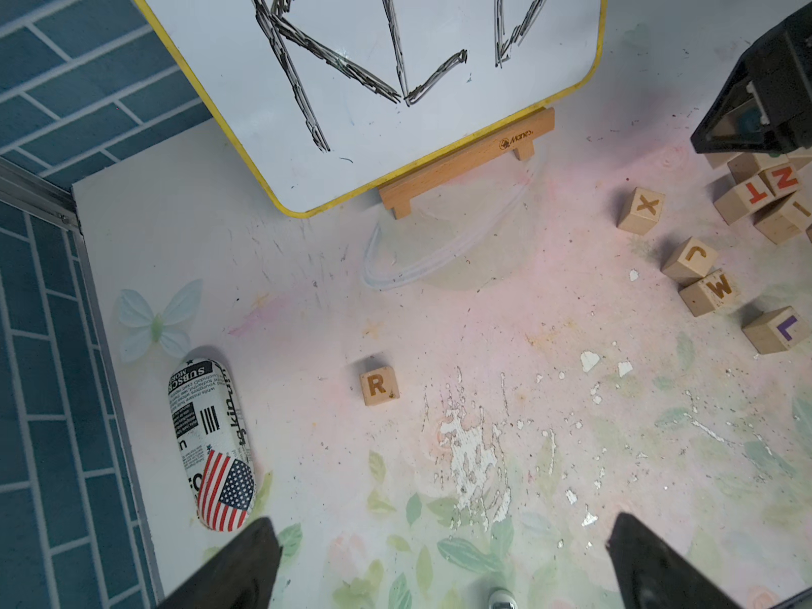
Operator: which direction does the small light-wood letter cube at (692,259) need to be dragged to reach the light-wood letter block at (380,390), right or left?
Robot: Left.
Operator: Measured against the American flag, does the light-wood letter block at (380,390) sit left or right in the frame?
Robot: Right.
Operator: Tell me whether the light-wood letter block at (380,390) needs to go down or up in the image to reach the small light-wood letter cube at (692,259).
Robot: Up.
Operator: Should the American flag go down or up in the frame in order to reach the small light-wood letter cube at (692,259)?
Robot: Up.
